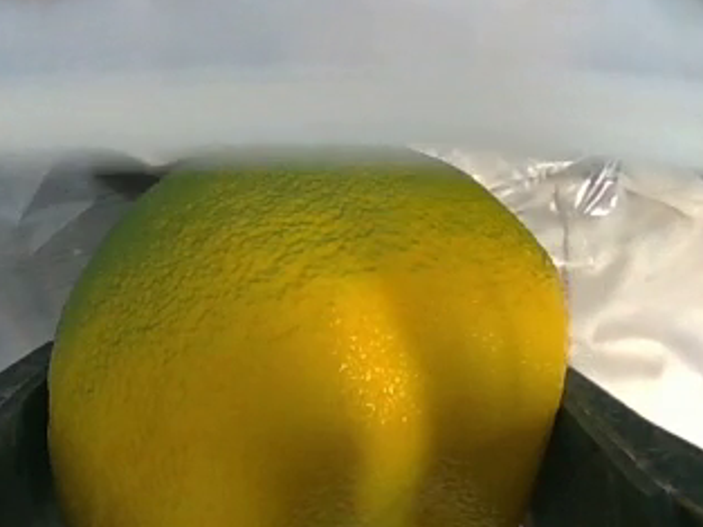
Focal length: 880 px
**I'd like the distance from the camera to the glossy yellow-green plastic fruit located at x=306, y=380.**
9.8 centimetres

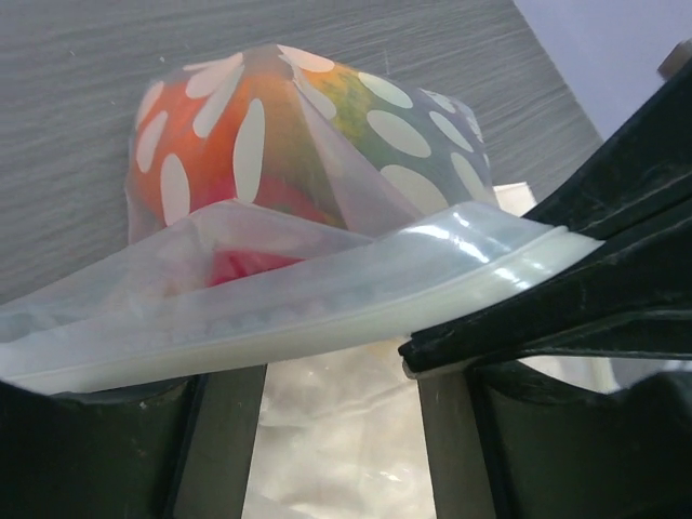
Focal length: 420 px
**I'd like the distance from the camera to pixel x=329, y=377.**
23.7 centimetres

